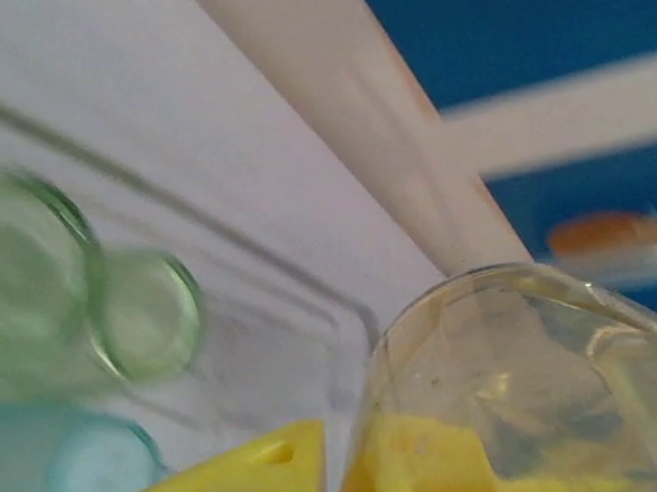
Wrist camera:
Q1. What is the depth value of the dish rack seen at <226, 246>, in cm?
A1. ~52.9 cm

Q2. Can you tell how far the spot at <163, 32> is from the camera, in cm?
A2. ~50.5 cm

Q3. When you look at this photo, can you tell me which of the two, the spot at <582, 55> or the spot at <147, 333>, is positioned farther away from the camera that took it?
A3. the spot at <582, 55>

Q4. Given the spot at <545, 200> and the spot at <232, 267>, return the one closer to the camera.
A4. the spot at <232, 267>

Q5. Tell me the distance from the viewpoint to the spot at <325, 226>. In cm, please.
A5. ~68.1 cm

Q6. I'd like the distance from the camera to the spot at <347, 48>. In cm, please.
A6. ~60.8 cm

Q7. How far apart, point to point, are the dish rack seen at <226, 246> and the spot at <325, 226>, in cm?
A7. ~17.4 cm

